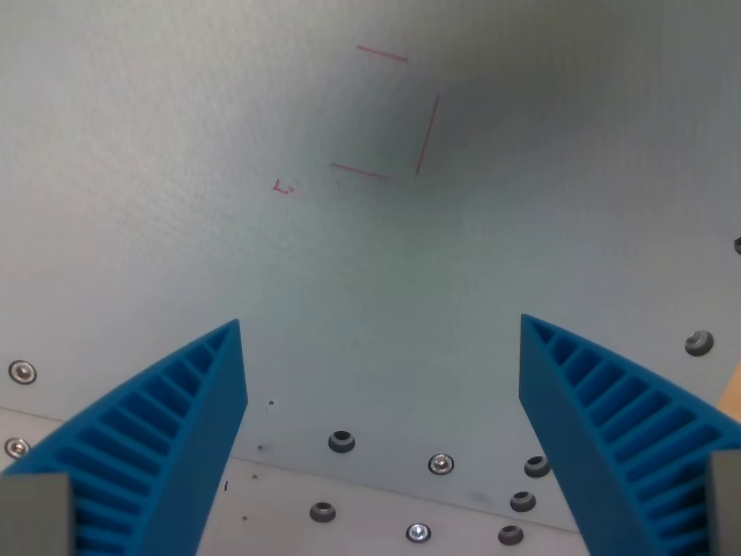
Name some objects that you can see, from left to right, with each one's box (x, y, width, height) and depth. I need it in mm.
1. silver metal screw: [5, 438, 25, 21], 473 mm
2. silver metal screw: [8, 360, 29, 25], 453 mm
3. black rubber grommet: [309, 502, 27, 22], 495 mm
4. black rubber grommet: [328, 431, 27, 22], 472 mm
5. silver metal screw: [406, 524, 25, 19], 502 mm
6. silver metal screw: [428, 454, 26, 21], 480 mm
7. black rubber grommet: [498, 526, 26, 20], 503 mm
8. black rubber grommet: [511, 491, 25, 21], 491 mm
9. black rubber grommet: [524, 456, 27, 22], 481 mm
10. black rubber grommet: [685, 330, 29, 27], 445 mm

